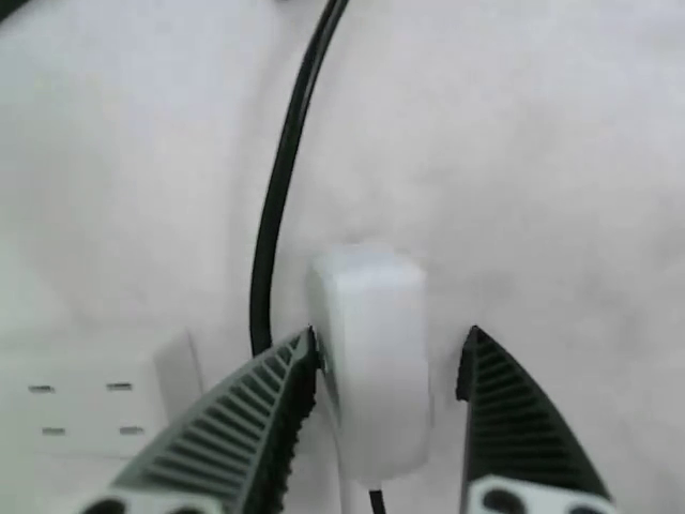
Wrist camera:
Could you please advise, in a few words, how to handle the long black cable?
Gently, without sharp bends

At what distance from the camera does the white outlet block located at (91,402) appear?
That's 0.122 m.

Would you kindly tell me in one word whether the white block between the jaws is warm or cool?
Unknown

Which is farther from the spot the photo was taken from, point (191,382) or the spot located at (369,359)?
Point (191,382), it's more distant.

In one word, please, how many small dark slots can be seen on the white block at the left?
Four

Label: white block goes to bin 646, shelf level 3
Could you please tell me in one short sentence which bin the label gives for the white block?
The label gives bin 646.

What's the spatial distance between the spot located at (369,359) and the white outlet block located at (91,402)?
I get 0.072 m.

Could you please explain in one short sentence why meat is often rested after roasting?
Resting helps the meat keep more of its juices when it is cut.

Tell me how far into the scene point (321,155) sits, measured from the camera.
Maybe 0.108 m.

